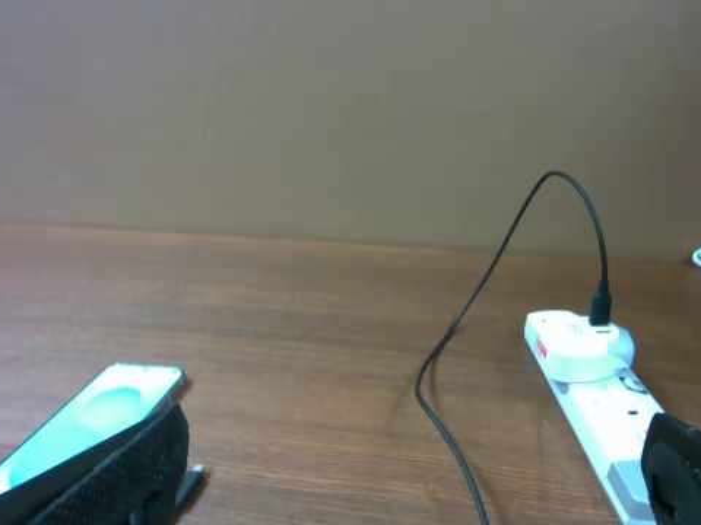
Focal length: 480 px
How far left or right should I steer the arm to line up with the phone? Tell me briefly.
Approximately 21.9 centimetres left.
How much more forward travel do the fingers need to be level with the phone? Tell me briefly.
Estimated 21.5 centimetres.
